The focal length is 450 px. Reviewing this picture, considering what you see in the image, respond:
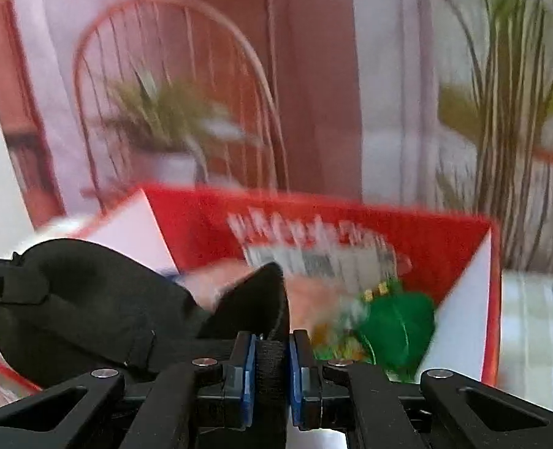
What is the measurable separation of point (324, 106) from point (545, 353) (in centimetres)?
38.0

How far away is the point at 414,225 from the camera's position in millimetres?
323

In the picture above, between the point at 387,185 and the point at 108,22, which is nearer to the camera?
the point at 387,185

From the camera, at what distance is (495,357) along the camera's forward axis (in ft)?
0.625

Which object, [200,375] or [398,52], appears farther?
[398,52]

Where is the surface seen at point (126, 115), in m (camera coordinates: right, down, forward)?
(-0.250, -0.183, 0.723)

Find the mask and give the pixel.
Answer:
(90, 295)

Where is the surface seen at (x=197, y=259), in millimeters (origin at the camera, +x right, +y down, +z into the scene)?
(-75, 33, 430)

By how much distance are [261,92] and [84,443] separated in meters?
0.562

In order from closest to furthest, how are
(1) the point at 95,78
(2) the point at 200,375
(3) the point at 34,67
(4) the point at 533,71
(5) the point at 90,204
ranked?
(2) the point at 200,375 < (4) the point at 533,71 < (1) the point at 95,78 < (3) the point at 34,67 < (5) the point at 90,204

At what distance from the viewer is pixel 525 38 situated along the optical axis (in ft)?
1.291

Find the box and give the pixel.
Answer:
(490, 284)

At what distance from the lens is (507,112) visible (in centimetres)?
44.1

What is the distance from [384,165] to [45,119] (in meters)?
0.685

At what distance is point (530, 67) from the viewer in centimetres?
40.5

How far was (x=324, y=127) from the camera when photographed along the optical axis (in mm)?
571

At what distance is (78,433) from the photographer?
0.063 m

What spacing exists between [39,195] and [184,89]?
0.544 metres

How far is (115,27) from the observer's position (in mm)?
645
